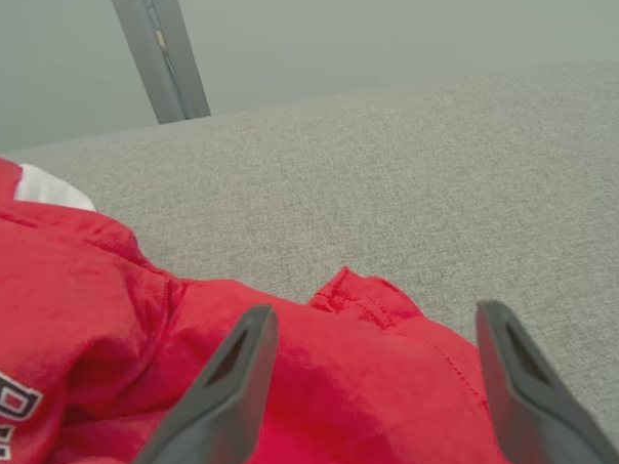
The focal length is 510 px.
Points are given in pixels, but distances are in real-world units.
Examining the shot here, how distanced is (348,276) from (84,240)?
10.4cm

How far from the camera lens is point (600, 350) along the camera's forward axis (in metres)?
0.180

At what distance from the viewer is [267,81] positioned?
739 mm

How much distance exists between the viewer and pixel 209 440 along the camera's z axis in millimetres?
75

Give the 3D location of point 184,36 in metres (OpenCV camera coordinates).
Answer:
(-0.159, -0.251, 0.696)

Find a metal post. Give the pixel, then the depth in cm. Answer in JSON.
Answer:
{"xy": [148, 13], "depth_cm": 67.5}

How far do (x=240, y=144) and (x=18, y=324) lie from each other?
0.227m

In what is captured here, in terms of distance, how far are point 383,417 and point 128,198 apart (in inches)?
8.73

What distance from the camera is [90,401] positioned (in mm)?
167

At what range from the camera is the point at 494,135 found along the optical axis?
32.6 centimetres

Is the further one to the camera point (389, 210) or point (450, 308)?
point (389, 210)

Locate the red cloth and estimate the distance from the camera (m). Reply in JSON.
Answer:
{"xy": [359, 444], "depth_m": 0.148}

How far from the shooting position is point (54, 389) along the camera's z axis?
0.149 meters

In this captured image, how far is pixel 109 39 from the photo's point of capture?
0.685 meters

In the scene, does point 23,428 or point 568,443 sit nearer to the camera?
point 568,443

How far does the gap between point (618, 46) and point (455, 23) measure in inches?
11.08

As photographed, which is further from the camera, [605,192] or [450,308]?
[605,192]

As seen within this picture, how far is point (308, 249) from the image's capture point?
24.8cm

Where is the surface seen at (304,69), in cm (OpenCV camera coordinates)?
(-0.5, -22.6, 73.5)
